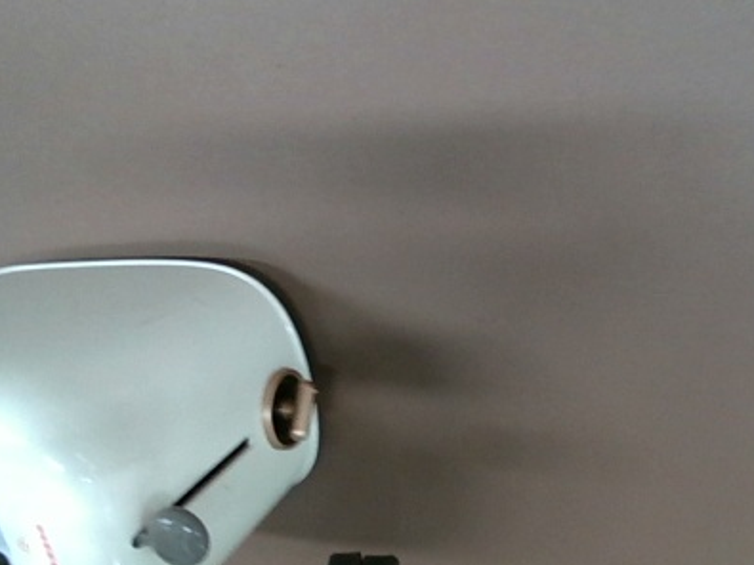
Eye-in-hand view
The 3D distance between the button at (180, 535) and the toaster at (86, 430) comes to 4.9 cm.
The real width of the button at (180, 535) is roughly 2.5 cm.
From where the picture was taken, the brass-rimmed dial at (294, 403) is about 35.4 cm away.
